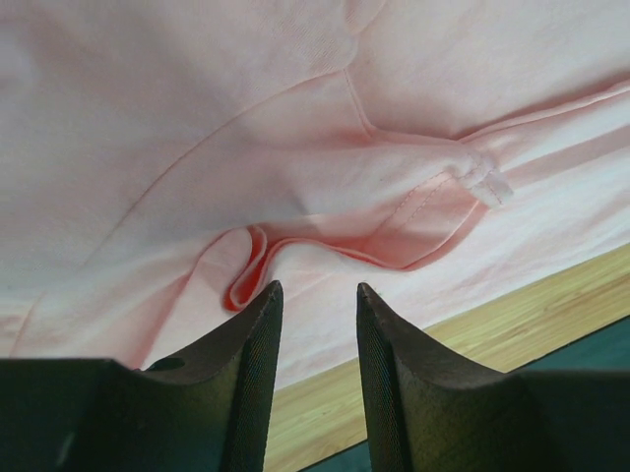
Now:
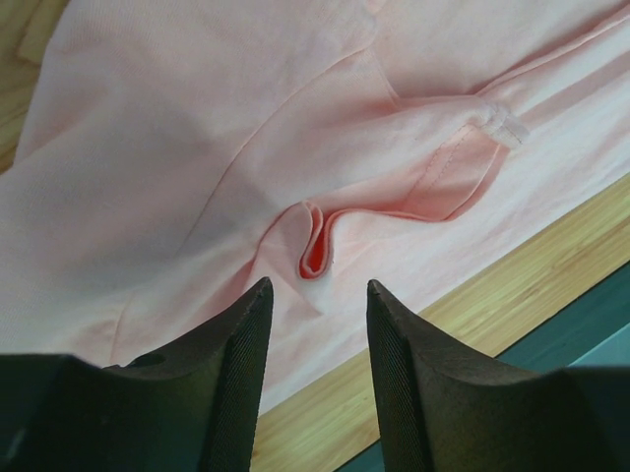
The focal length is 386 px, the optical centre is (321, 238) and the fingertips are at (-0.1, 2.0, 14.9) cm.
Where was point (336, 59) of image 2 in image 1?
[301, 78]
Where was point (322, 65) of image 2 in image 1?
[284, 82]
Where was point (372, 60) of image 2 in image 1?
[346, 85]
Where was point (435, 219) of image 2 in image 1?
[394, 266]
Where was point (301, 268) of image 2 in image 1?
[227, 297]
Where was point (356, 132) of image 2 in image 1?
[313, 162]
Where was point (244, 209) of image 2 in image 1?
[177, 224]
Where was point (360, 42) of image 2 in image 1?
[333, 63]
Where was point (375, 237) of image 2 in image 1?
[331, 270]
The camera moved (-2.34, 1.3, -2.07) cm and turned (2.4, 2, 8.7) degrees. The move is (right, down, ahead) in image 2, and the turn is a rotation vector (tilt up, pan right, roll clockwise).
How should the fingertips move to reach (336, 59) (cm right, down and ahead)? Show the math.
Same point in image 1: (301, 78)
Lens distortion: small
With the camera's turn undone = (301, 78) rotated by (-2.4, -2, -8.7) degrees = (265, 102)
Parallax in x = 265 - 336 = -71 px
Pixels from centre = 265 - 321 = -56 px
Depth = (focal length × move right - pixels from centre × move ahead) / parallax = (386 × (-2.34) - (-56) × (-2.07)) / (-71) = (-903.24 - 115.92) / (-71) = -1019.16 / (-71) = 14.4 cm
Right of the camera = (x - centre x) × depth / focal length = (336 - 321) × 14.4 / 386 = 0.6 cm
Down from the camera = (y - centre y) × depth / focal length = (59 - 238) × 14.4 / 386 = -6.7 cm
From the fingertips = (right, down, depth) - fingertips = (0.6, -6.7, 14.4) - (-0.1, 2.0, 14.9) = (0.7, -8.7, -0.5) cm
If I closed now, would that point be between the fingertips? no
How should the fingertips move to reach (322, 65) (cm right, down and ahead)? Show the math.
Same point in image 1: (284, 82)
Lens distortion: small
With the camera's turn undone = (284, 82) rotated by (-2.4, -2, -8.7) degrees = (249, 108)
Parallax in x = 249 - 322 = -73 px
Pixels from centre = 249 - 321 = -72 px
Depth = (focal length × move right - pixels from centre × move ahead) / parallax = (386 × (-2.34) - (-72) × (-2.07)) / (-73) = (-903.24 - 149.04) / (-73) = -1052.28 / (-73) = 14.4 cm
Right of the camera = (x - centre x) × depth / focal length = (322 - 321) × 14.4 / 386 = 0.0 cm
Down from the camera = (y - centre y) × depth / focal length = (65 - 238) × 14.4 / 386 = -6.5 cm
From the fingertips = (right, down, depth) - fingertips = (0.0, -6.5, 14.4) - (-0.1, 2.0, 14.9) = (0.1, -8.5, -0.5) cm
If I closed now, would that point be between the fingertips? no
